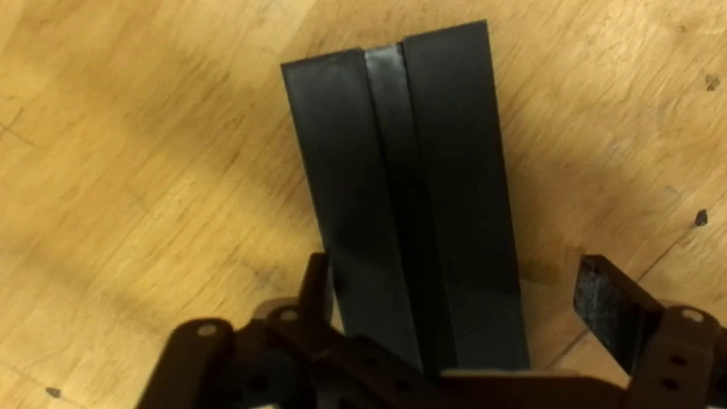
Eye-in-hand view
Say the depth of the surface at 592,395.
About 0.088 metres
Say how far the surface at 645,255 is from the surface at 64,75.
About 0.216 metres
Estimate depth: the surface at 645,255.
About 0.168 metres
Tell me the distance from the viewpoint to the surface at 64,75.
About 0.159 metres
the surface at 364,384 or the surface at 85,58 nearer to camera
The surface at 364,384
